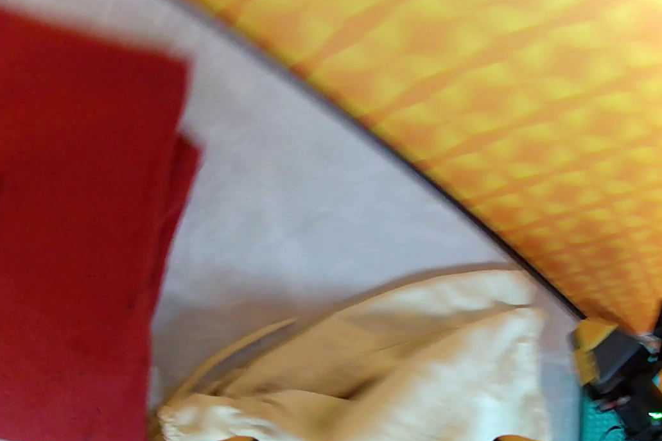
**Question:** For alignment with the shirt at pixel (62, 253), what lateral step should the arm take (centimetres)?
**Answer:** left: 12.4 centimetres

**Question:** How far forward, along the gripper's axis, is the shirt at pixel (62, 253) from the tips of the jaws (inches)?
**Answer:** 3.0 inches

